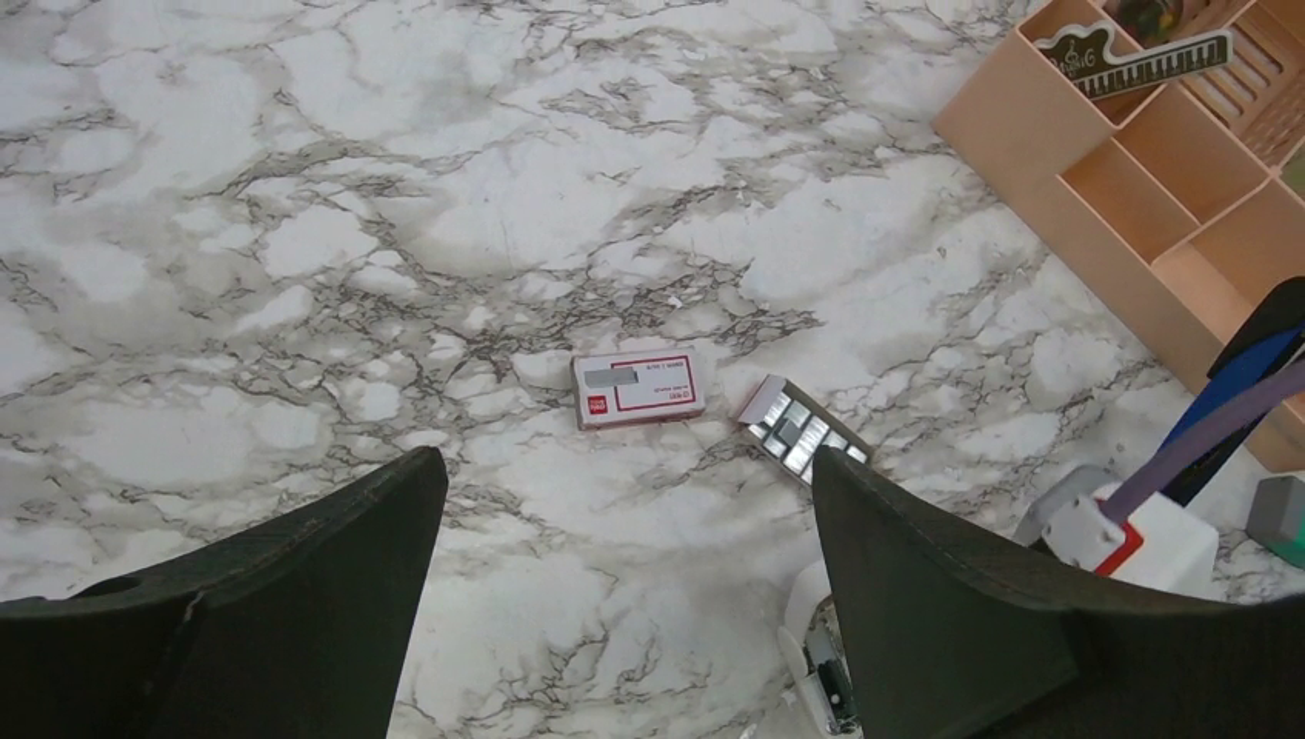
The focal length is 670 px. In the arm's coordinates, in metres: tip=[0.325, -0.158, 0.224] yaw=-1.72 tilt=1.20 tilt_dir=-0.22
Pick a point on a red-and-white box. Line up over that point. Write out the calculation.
Red-and-white box: pixel (640, 385)
Where the gripper would land: (568, 542)
Gap right in the image ≈ 0.034 m
Gap up in the image ≈ 0.081 m
Image right, in the arm's axes = (cos(yaw), sin(yaw)) = (cos(-1.72), sin(-1.72)) = (-0.149, -0.989)
Image up, in the arm's axes = (-sin(yaw), cos(yaw)) = (0.989, -0.149)
Move = gap right * image right + gap up * image up = 0.034 * (-0.149, -0.989) + 0.081 * (0.989, -0.149) = (0.075, -0.046) m
Goal = tip + move = (0.325, -0.158) + (0.075, -0.046) = (0.400, -0.204) m
Length of the move = sqrt(0.075^2 + (-0.046)^2) = 0.088 m
Lined up before moving (within 0.02 m)? 0.088 >= 0.02, so no
